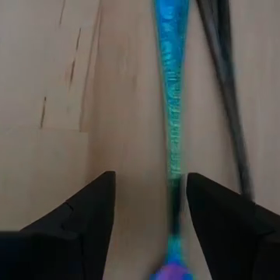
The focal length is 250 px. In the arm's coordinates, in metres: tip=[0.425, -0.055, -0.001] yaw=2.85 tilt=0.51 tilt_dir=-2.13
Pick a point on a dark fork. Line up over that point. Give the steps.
Dark fork: pixel (223, 85)
Spot straight below the gripper: (154, 186)
Offset right in the picture ≈ 0.032 m
Offset up in the picture ≈ 0.046 m
Picture right, in the arm's axes = (cos(yaw), sin(yaw)) = (cos(2.85), sin(2.85)) = (-0.958, 0.287)
Picture up, in the arm's axes = (-sin(yaw), cos(yaw)) = (-0.287, -0.958)
Move = offset right · picture right + offset up · picture up = 0.032 · (-0.958, 0.287) + 0.046 · (-0.287, -0.958) = (-0.044, -0.035) m
Goal = tip + move = (0.425, -0.055) + (-0.044, -0.035) = (0.381, -0.090) m
Distance to move = √((-0.044)² + (-0.035)²) = 0.056 m
Already lined up (within 0.02 m)? 0.056 ≥ 0.02, so no
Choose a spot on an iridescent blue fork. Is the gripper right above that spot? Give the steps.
Iridescent blue fork: pixel (172, 140)
Spot straight below the gripper: (154, 186)
Offset right in the picture ≈ 0.008 m
Offset up in the picture ≈ 0.020 m
Picture right, in the arm's axes = (cos(yaw), sin(yaw)) = (cos(2.85), sin(2.85)) = (-0.958, 0.287)
Picture up, in the arm's axes = (-sin(yaw), cos(yaw)) = (-0.287, -0.958)
Move = offset right · picture right + offset up · picture up = 0.008 · (-0.958, 0.287) + 0.020 · (-0.287, -0.958) = (-0.013, -0.017) m
Goal = tip + move = (0.425, -0.055) + (-0.013, -0.017) = (0.412, -0.072) m
Distance to move = √((-0.013)² + (-0.017)²) = 0.021 m
Lined up (within 0.02 m)? 0.021 ≥ 0.02, so no
